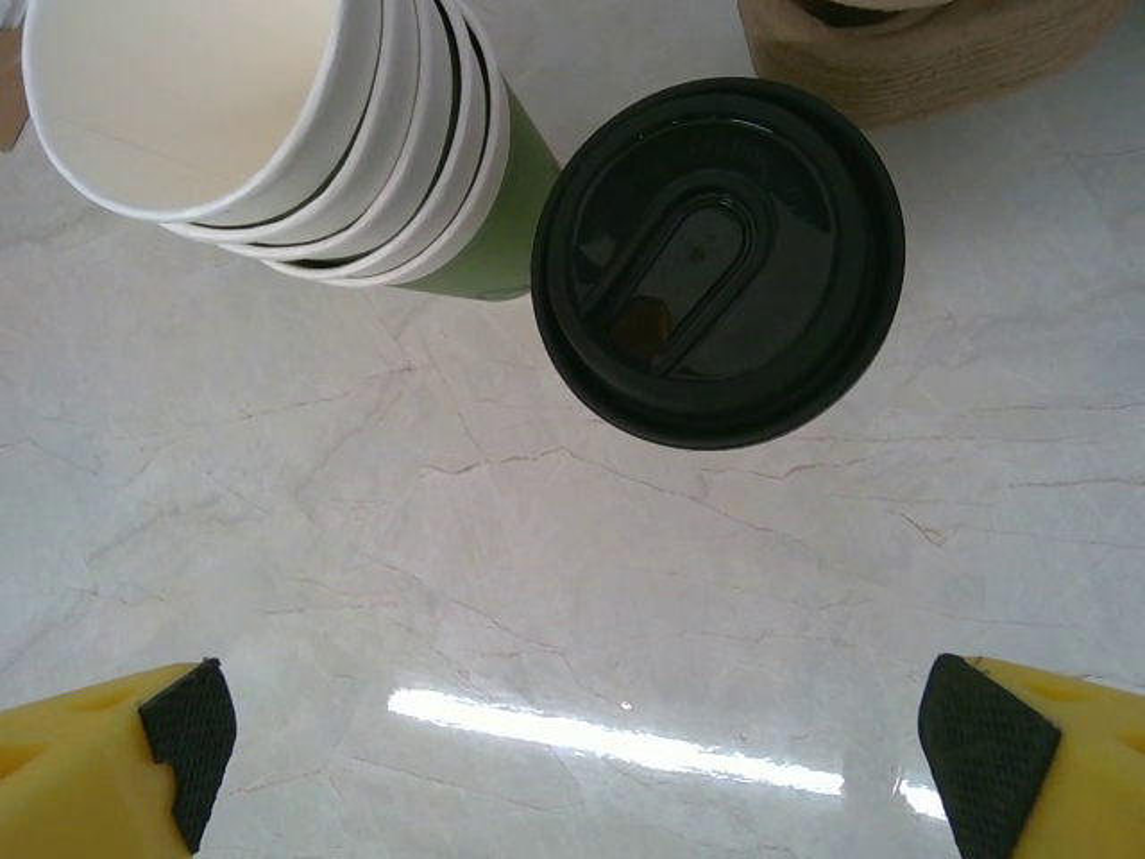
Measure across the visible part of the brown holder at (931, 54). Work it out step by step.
True span ≈ 8.5 cm
Edge pixels: (754, 64), (1068, 64)
Apparent span = 1068 − 754 = 314 px
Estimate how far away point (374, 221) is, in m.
0.166
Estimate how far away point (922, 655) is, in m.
0.251
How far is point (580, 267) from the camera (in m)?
0.167
